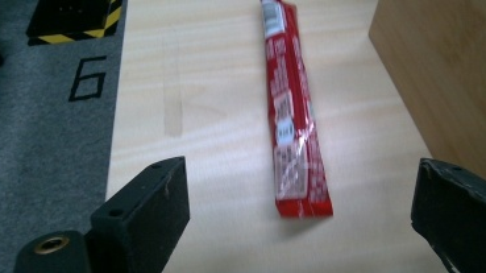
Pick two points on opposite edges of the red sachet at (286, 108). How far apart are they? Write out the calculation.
Actual size ~ 2.3 cm
Opposite edges: (267, 112), (311, 105)
Apparent size = sqrt((311 - 267)**2 + (112 - 105)**2) = 45 px
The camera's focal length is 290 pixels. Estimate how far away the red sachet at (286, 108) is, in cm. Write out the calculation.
Depth = focal length * actual size / apparent size = 290 * 2.3 / 45 = 14.8 cm
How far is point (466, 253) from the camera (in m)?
0.07
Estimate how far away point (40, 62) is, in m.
1.02
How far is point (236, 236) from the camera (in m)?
0.12
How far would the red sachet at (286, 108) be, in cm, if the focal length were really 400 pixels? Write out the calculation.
Depth = focal length * actual size / apparent size = 400 * 2.3 / 45 = 20.4 cm
